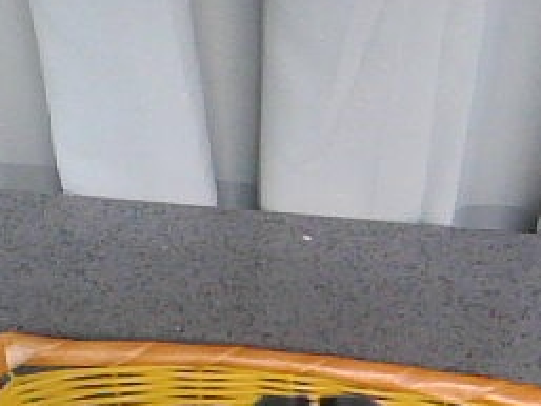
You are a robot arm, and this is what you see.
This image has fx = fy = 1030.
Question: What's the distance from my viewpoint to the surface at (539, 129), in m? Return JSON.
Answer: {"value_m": 0.64}

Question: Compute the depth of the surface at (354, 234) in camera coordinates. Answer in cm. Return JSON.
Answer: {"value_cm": 66}

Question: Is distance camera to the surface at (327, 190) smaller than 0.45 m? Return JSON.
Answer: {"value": false}

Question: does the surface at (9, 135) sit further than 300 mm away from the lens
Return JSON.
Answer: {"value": true}

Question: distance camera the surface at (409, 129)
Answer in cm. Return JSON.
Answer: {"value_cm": 61}

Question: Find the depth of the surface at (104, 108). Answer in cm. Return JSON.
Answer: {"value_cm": 62}

